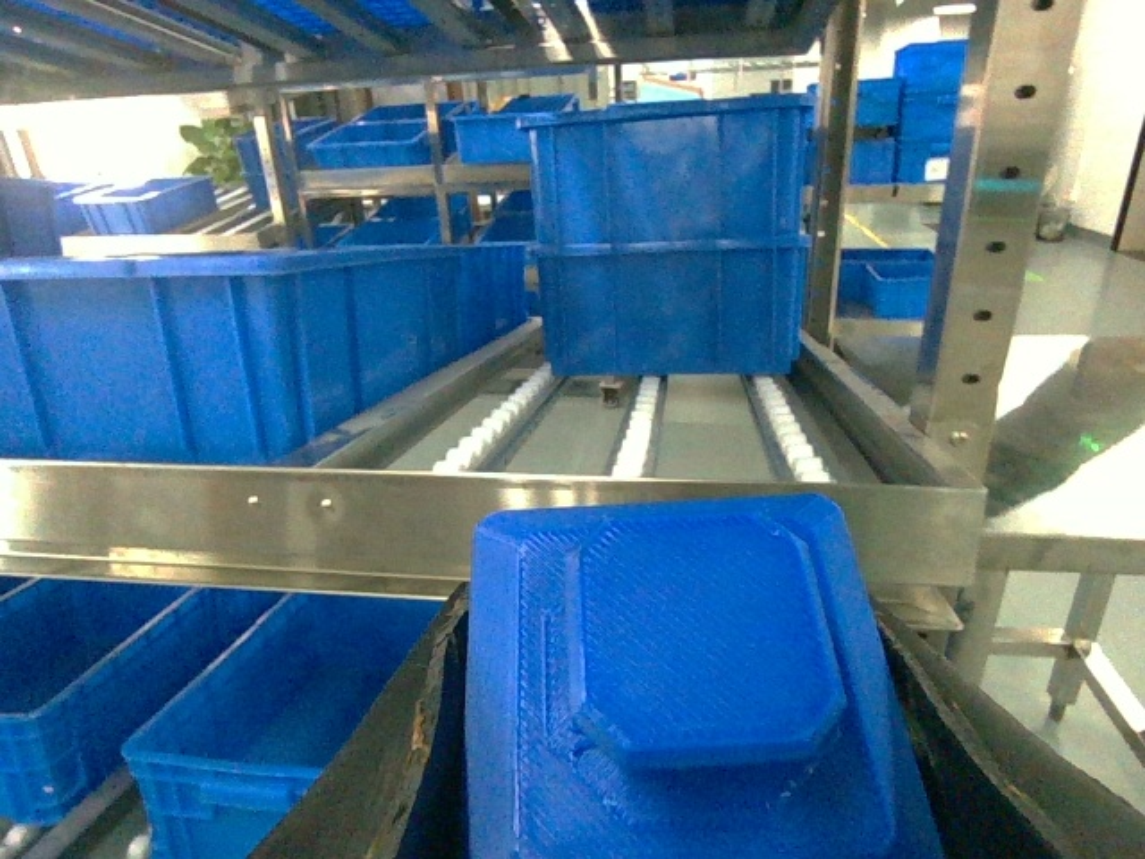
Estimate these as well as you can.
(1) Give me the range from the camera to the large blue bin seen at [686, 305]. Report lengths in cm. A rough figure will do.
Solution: approx. 91 cm
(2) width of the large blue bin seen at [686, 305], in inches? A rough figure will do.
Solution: approx. 6 in
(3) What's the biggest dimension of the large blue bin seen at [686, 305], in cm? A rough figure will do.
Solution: approx. 32 cm
